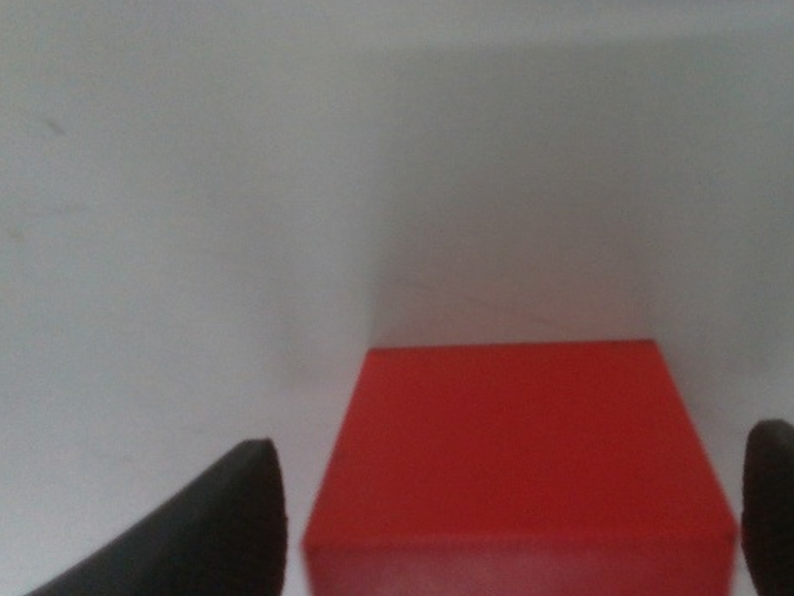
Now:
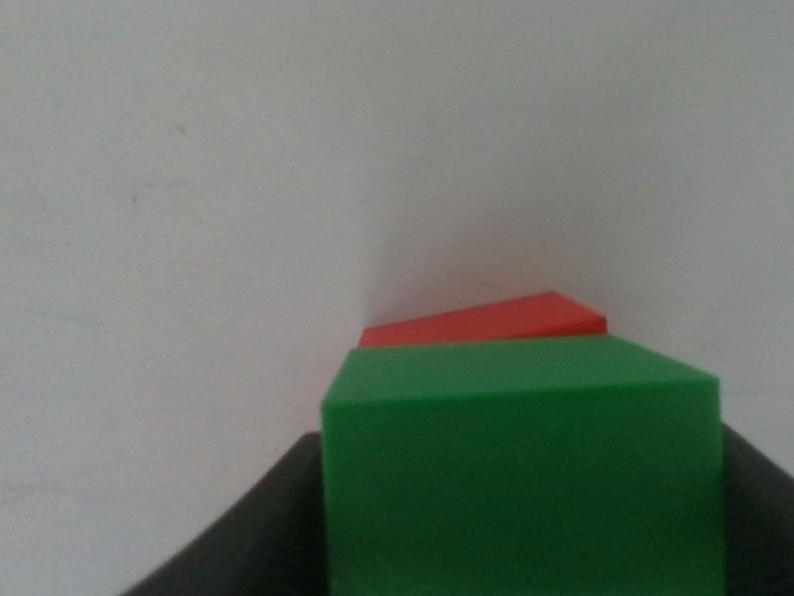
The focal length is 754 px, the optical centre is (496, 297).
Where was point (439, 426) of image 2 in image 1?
moved
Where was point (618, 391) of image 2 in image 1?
moved
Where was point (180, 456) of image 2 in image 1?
hidden
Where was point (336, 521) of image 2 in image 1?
on the gripper
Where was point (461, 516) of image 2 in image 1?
out of view
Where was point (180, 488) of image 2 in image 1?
hidden
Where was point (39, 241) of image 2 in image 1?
out of view
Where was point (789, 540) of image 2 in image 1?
on the gripper
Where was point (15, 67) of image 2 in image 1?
out of view
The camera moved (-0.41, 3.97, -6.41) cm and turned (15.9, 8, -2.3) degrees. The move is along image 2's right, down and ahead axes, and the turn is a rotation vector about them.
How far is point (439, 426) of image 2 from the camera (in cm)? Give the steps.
Same point in image 1: it moved, so can't triangulate
Estimated depth ≈ 9.3 cm
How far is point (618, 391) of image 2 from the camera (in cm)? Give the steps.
Same point in image 1: it moved, so can't triangulate
Estimated depth ≈ 9.7 cm
